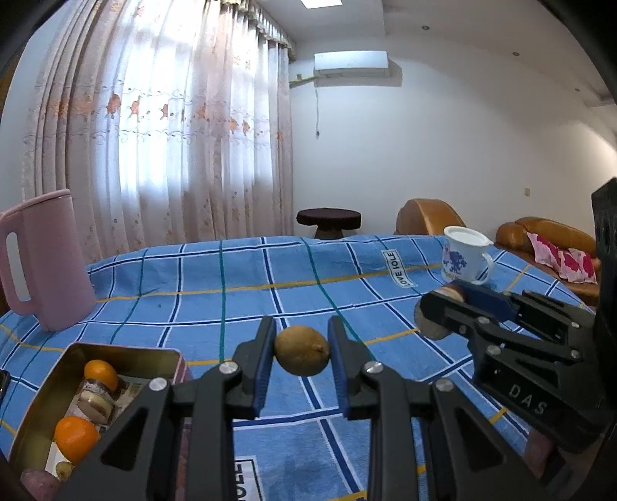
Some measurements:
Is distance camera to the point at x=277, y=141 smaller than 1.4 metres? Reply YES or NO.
NO.

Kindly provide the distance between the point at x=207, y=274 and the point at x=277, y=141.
2.10 metres.

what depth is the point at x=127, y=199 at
0.85 metres.

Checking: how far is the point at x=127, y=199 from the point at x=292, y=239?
0.93 metres.

